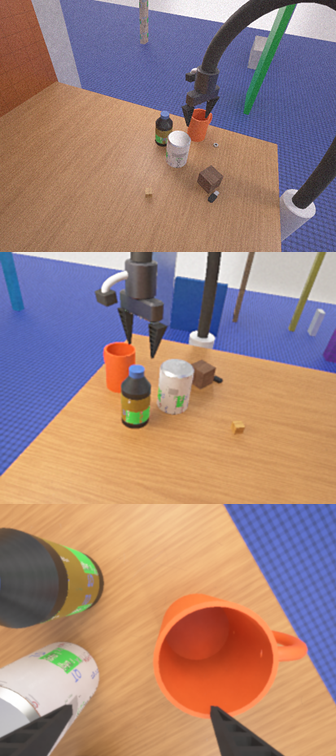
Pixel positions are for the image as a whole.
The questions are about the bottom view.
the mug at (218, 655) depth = 22.4 cm.
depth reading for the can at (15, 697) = 13.3 cm.
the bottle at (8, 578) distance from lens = 11.2 cm.
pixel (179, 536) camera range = 21.4 cm.
